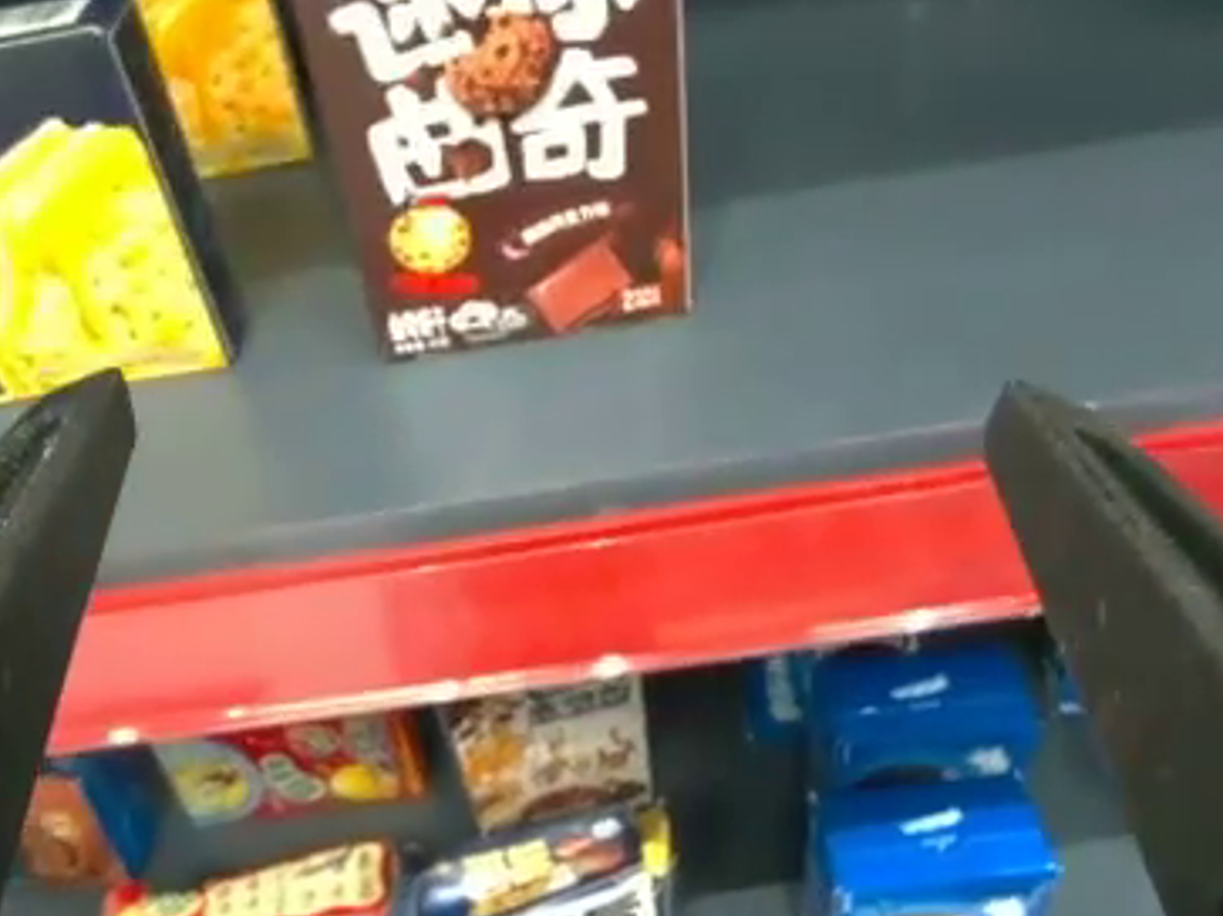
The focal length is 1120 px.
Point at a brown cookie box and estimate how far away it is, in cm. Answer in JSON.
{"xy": [490, 89], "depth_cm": 26.2}
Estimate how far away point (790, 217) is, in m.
0.347
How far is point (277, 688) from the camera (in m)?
0.279
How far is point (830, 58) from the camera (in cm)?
42.3
